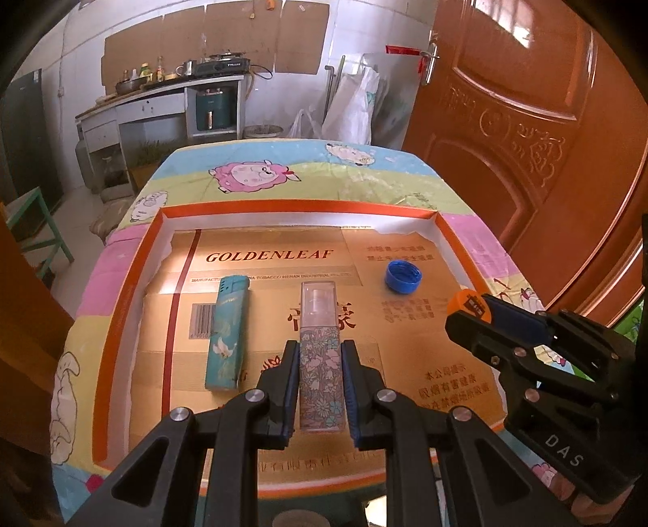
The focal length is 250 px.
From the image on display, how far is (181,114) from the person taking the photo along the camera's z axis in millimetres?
1176

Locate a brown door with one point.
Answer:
(526, 121)

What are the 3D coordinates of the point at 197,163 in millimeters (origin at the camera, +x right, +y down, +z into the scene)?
(-209, -201, 345)

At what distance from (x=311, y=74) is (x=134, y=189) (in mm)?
1544

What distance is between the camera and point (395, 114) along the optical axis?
1.211 metres

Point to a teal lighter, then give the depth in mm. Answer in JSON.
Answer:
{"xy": [227, 332], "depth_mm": 151}

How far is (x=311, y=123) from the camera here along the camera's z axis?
103.9 centimetres

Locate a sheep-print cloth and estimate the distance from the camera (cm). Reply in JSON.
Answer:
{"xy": [259, 174], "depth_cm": 32.8}

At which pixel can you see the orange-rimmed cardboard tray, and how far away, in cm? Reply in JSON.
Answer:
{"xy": [139, 259], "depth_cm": 16.5}

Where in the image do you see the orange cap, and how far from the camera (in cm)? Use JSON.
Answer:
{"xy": [467, 303], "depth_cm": 13.0}

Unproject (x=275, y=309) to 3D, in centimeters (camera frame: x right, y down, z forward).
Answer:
(-3.4, 1.9, 18.0)

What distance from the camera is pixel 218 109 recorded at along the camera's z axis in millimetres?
1169

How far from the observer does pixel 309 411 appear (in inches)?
3.94

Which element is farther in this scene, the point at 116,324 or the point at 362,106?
the point at 362,106

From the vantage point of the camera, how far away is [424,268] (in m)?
0.231

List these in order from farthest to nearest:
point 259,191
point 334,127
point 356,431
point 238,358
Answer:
point 334,127 > point 259,191 > point 238,358 > point 356,431

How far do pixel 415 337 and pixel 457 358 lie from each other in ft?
0.137

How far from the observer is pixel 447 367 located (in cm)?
16.9

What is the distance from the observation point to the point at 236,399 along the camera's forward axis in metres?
0.076

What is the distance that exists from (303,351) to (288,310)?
7.0 cm

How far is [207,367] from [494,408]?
0.717 feet

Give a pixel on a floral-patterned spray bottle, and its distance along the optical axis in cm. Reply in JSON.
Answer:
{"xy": [319, 357], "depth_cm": 11.3}

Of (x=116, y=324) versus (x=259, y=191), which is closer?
(x=116, y=324)
